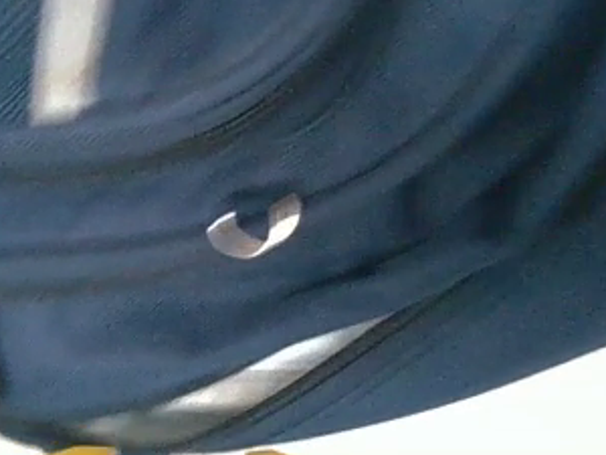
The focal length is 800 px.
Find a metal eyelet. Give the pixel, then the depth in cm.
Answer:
[253, 227], 14.4 cm

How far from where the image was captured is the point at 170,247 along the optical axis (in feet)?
0.507

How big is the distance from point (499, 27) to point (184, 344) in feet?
0.309

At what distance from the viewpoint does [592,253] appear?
0.191 meters

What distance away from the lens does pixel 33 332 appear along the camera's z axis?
0.183 m

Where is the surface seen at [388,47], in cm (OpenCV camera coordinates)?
(1.4, -3.0, 13.6)

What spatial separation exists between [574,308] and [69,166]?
12.1cm

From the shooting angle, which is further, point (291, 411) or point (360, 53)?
point (291, 411)

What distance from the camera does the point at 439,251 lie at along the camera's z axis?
0.558 ft

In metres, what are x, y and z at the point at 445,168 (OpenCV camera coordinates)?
(0.026, -0.011, 0.153)

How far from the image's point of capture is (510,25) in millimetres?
136

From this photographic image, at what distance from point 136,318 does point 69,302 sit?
0.015 metres

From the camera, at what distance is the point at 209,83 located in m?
0.129

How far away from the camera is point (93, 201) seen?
0.490ft

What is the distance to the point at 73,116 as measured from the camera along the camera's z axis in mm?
135

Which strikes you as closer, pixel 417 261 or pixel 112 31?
pixel 112 31

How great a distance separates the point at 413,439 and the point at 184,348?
7.7 centimetres

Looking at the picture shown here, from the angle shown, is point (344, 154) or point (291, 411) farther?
point (291, 411)
